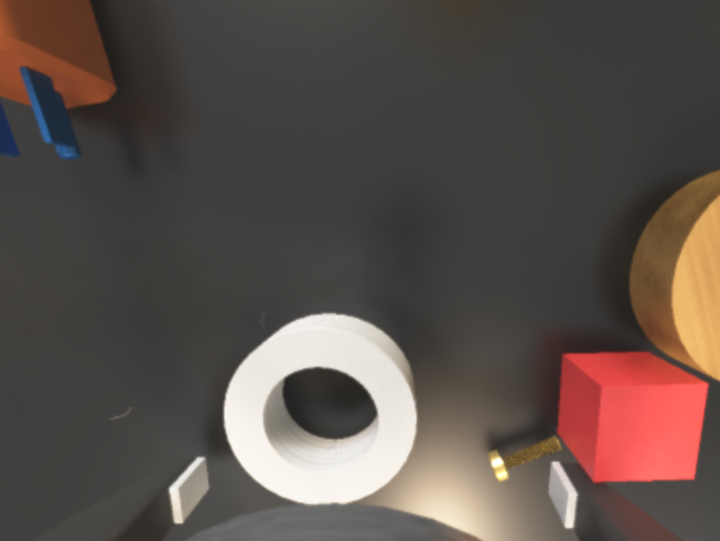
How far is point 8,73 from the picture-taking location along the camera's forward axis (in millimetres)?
107

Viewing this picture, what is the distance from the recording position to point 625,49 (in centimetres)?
11.3

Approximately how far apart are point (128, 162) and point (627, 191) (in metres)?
0.142

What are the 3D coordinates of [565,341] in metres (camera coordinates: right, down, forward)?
(0.065, 0.023, 0.122)

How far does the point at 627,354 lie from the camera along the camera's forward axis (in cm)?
11.8

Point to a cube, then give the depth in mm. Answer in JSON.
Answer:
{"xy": [630, 415], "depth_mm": 95}

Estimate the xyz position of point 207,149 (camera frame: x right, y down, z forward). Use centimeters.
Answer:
(-4.1, -3.2, 12.9)

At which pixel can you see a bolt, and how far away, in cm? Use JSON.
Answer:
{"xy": [522, 456], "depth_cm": 12.1}

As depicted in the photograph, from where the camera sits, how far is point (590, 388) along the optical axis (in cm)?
10.2

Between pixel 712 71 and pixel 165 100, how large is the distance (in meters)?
0.150

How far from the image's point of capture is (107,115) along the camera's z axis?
13.1 centimetres

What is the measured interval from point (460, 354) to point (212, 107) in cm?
10.0

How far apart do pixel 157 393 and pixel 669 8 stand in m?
0.185

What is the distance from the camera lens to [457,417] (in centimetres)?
12.8

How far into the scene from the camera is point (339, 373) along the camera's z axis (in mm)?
131

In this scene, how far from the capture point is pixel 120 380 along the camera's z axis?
0.139 metres
